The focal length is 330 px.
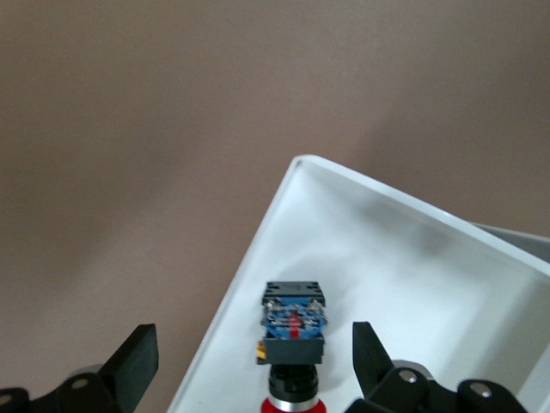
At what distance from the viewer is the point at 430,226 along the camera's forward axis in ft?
0.864

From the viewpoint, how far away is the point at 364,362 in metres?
0.128

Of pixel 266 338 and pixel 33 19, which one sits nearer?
pixel 266 338

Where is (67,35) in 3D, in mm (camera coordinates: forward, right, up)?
(341, -217, 178)

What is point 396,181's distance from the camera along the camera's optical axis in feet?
1.139

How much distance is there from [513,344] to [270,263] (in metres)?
0.198

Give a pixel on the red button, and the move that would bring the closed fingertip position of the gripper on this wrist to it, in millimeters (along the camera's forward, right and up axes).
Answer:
[292,345], offset (77, 22, -40)

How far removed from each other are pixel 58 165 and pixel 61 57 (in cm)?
11.3

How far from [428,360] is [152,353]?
0.759 ft

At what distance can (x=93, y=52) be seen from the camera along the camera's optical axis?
34.2 centimetres

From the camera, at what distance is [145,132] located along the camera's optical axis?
349mm

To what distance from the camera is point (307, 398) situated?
0.245 meters

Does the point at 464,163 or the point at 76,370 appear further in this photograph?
the point at 76,370

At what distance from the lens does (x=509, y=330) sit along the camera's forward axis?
0.800 feet

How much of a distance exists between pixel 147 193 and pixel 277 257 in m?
0.159

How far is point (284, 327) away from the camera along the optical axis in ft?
0.811

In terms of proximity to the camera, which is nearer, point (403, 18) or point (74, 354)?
point (403, 18)

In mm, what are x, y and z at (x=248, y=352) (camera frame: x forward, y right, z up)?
(311, -26, -135)
